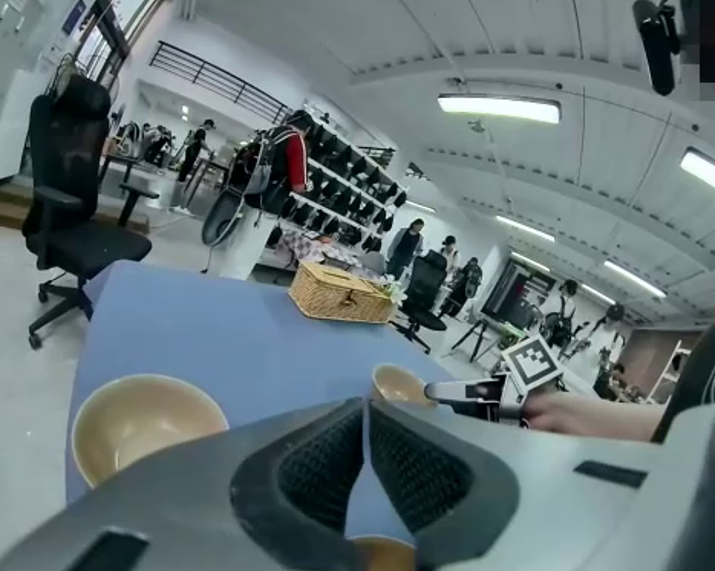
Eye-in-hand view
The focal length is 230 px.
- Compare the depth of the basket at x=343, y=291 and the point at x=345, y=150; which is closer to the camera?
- the basket at x=343, y=291
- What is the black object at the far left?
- an office chair
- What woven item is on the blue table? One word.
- Basket
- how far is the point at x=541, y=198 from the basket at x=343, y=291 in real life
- about 408 cm
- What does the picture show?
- A gripper's view of a blue table with bowls and a wicker basket, in a large white workshop with people and equipment in the background.
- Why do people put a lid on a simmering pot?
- A lid keeps heat and steam in, so the food cooks faster and dries out less.
